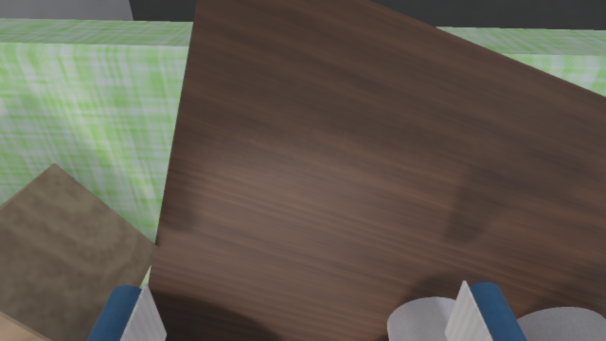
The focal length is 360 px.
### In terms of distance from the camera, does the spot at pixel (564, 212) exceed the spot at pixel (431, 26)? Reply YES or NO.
YES

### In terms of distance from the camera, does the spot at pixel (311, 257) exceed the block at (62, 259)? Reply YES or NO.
YES

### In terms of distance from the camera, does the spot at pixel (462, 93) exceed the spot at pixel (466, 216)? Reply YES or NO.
NO

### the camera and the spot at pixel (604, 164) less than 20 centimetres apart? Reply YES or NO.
YES

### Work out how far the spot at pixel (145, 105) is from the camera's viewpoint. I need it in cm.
around 9.3 centimetres

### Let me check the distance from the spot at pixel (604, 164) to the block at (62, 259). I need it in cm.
around 14.3 centimetres

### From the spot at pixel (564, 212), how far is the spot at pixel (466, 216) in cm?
around 2.8 centimetres

